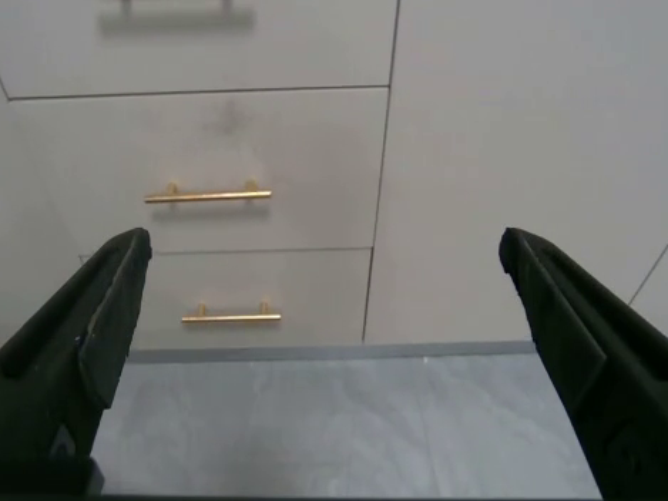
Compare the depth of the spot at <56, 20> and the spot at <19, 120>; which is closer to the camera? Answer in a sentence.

The spot at <56, 20> sits closer.

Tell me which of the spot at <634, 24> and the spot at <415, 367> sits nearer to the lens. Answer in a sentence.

The spot at <634, 24> is closest.

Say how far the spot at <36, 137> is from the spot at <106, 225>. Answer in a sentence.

That's roughly 149 mm.

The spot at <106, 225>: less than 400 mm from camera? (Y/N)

N

